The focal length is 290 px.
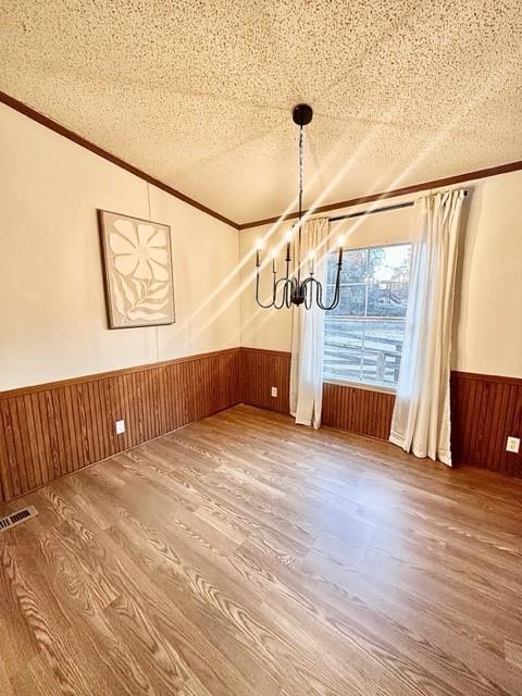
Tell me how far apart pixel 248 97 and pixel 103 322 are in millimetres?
2031

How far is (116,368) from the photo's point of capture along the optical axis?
2729 millimetres

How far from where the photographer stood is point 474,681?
1.10m

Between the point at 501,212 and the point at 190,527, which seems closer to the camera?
the point at 190,527

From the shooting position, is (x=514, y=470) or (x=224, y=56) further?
(x=514, y=470)

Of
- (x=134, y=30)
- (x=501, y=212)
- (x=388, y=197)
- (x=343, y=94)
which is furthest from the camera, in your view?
(x=388, y=197)

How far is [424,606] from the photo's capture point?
4.53ft

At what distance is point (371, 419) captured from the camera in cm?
304

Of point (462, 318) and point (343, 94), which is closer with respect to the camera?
point (343, 94)

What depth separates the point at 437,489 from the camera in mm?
2227

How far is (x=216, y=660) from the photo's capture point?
1.17 metres

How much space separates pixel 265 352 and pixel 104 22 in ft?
10.0

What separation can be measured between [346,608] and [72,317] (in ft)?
8.68

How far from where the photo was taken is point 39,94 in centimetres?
187

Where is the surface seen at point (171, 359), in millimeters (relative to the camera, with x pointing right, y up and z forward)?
(-998, -127, 3225)

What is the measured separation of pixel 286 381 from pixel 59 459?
7.95ft

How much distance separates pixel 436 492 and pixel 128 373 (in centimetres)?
282

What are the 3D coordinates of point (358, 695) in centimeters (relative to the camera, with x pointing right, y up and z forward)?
(36, -127, 106)

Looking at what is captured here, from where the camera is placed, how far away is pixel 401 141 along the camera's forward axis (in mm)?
2070

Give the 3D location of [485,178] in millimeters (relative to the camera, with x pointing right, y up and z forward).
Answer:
(1779, 1340, 2297)

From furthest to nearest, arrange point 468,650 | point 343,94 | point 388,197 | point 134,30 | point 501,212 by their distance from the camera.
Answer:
1. point 388,197
2. point 501,212
3. point 343,94
4. point 134,30
5. point 468,650

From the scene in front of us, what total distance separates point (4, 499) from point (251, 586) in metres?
1.93

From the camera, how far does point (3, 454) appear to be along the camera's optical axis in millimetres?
2074
